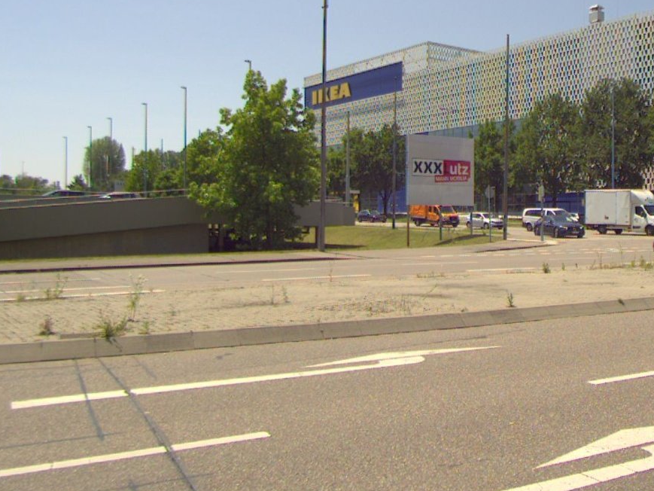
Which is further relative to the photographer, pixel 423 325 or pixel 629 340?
pixel 423 325

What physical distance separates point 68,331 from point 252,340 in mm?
2102

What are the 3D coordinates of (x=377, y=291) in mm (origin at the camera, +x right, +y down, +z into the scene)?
(884, 750, 12596)

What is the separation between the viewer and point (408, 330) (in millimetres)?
9524

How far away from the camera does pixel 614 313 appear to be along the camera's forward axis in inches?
412

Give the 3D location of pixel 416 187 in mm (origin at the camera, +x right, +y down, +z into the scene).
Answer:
(5627, -3460, 45657)

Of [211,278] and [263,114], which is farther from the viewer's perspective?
[263,114]

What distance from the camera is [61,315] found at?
1055 centimetres

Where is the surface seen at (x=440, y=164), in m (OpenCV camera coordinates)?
(7.26, -4.93, 46.40)

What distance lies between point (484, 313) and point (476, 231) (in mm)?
36080

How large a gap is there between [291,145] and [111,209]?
8276 millimetres

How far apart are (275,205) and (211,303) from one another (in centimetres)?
2300

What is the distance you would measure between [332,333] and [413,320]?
1.14 metres

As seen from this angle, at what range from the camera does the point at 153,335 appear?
872 cm

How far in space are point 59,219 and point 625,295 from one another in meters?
27.5

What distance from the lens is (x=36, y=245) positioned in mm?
34000

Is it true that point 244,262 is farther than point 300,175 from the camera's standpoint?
No

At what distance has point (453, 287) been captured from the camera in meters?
13.1

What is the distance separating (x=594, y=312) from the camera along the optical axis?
1056cm

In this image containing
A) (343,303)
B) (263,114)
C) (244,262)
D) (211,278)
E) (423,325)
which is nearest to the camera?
(423,325)

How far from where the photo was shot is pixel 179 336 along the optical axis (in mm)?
8713

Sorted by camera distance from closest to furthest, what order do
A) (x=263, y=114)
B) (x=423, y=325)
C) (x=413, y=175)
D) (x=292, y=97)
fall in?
(x=423, y=325), (x=263, y=114), (x=292, y=97), (x=413, y=175)

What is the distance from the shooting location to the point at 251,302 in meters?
11.6
